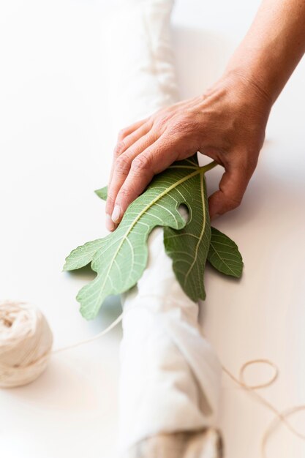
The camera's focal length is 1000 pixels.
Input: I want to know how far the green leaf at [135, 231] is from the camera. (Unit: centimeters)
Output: 90.8 centimetres
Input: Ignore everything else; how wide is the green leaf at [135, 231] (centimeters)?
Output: 17.5 centimetres
